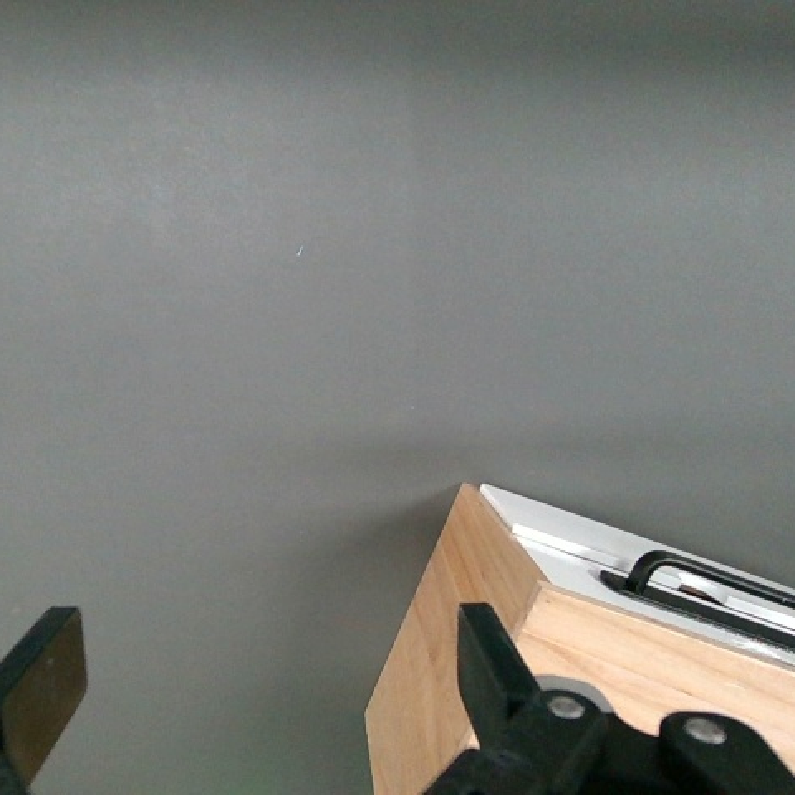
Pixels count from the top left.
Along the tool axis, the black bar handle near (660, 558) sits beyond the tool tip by 27 cm.
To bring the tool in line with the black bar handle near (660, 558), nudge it right.
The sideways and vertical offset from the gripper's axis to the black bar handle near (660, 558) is 25 cm to the right and 7 cm down.
